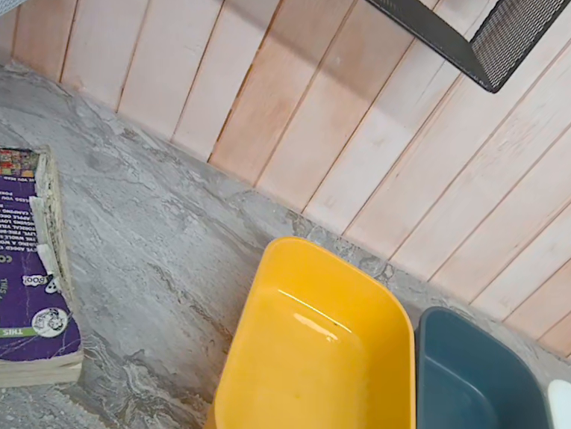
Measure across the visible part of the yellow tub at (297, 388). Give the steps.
Real span ≈ 16.5 cm
Opposite edges: (225, 365), (414, 427)
Span in the image = sqrt((414 - 225)^2 + (427 - 365)^2) = 199 px
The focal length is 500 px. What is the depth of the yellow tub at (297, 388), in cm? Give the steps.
Distance from the camera = focal length * real span / span in the image = 500 * 16.5 / 199 = 41.5 cm
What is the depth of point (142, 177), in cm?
52.8
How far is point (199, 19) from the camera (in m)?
0.538
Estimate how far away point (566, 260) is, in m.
0.696
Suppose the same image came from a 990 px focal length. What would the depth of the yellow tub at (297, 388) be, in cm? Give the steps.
Distance from the camera = focal length * real span / span in the image = 990 * 16.5 / 199 = 82.1 cm
